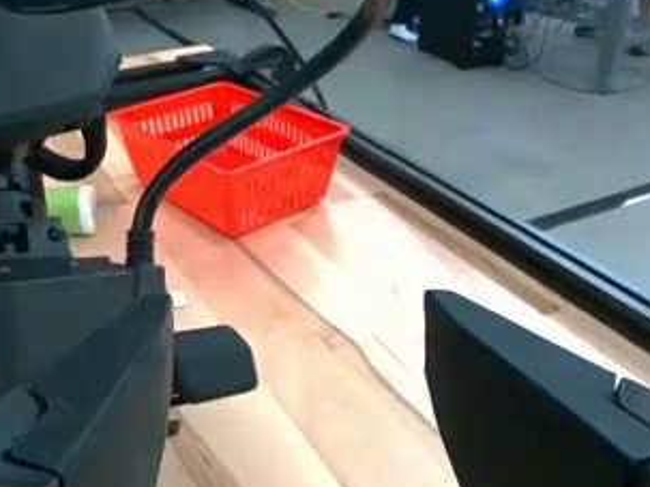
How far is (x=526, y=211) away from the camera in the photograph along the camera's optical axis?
2284 millimetres

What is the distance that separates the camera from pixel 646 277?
1.980 meters

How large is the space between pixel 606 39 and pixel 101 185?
3245mm

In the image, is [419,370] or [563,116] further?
[563,116]

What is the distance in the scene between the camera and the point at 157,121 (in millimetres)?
542

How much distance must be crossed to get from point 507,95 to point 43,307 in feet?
10.620

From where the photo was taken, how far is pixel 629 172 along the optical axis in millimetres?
2544

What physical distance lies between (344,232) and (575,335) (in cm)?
16.1

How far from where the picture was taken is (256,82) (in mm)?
713

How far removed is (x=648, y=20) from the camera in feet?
11.679

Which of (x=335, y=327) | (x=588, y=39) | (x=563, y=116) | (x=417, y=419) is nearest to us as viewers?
(x=417, y=419)

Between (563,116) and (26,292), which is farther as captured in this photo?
(563,116)

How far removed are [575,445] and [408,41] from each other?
3.969 metres

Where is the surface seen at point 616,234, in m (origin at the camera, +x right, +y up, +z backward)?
(0.855, 0.029, -2.179)

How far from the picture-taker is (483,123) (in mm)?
2932

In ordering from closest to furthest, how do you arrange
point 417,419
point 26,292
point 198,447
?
point 26,292 → point 198,447 → point 417,419

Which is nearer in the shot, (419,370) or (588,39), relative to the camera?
(419,370)

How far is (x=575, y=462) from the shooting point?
0.231 feet

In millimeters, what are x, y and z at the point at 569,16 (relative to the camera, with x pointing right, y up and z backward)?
(1190, 1122, -3534)

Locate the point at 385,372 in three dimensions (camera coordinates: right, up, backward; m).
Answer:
(0.029, -0.065, -0.363)

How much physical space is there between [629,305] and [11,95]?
0.335 m

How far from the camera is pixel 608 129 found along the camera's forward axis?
2.870 meters
